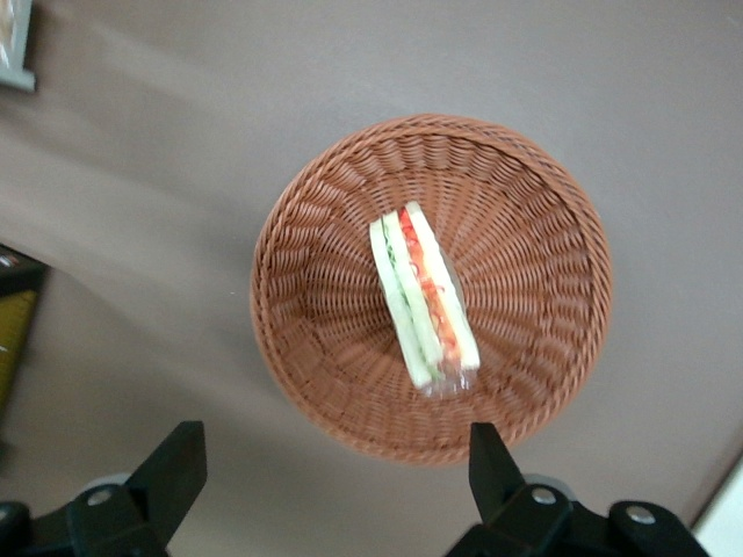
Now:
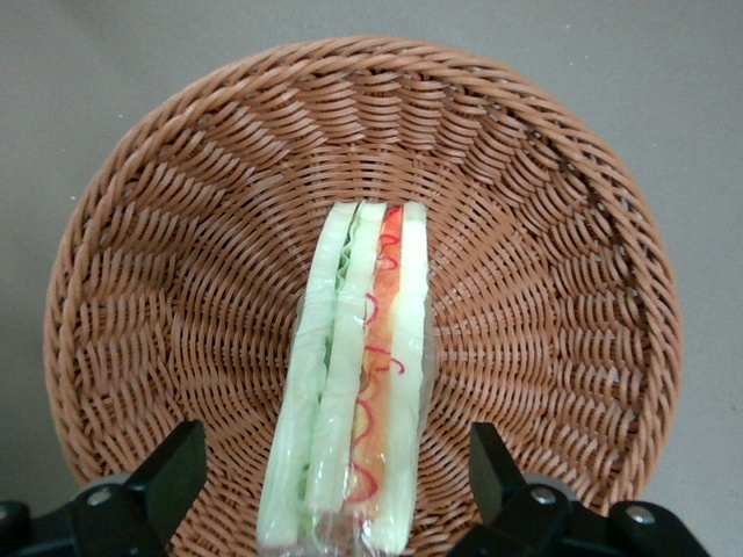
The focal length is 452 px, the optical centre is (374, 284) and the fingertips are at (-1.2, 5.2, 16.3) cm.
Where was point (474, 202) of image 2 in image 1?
[479, 191]
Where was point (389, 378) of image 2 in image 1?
[439, 296]
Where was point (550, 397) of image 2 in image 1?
[546, 302]
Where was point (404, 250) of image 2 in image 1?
[419, 232]
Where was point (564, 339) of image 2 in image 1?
[548, 265]
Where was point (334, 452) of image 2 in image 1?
[429, 338]
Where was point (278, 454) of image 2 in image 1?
[405, 350]
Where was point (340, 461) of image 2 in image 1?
[434, 340]
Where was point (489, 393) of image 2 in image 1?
[507, 307]
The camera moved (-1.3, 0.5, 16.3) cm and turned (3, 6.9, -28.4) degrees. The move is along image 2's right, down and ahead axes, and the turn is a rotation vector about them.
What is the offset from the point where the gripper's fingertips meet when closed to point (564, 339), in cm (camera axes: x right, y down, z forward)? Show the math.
Match in image 1: (548, 265)
Lens distortion: small
Corrected for the turn = (548, 265) rotated by (-3, -6.9, 28.4) degrees = (474, 357)
Parallax in x = 474 - 564 = -90 px
Pixels from centre = 474 - 374 = 100 px
Depth = (focal length · move right - pixels from centre · move ahead) / parallax = (452 · (-1.3) - 100 · 16.3) / (-90) = (-587.6 - 1630) / (-90) = -2217.6 / (-90) = 24.6 cm
Right of the camera = (x - centre x) · depth / focal length = (564 - 374) · 24.6 / 452 = 10.3 cm
Down from the camera = (y - centre y) · depth / focal length = (339 - 284) · 24.6 / 452 = 3.0 cm
From the fingertips = (right, down, depth) - fingertips = (10.3, 3.0, 24.6) - (-1.2, 5.2, 16.3) = (11.5, -2.2, 8.3) cm
Would closing now pinch that exact spot? no
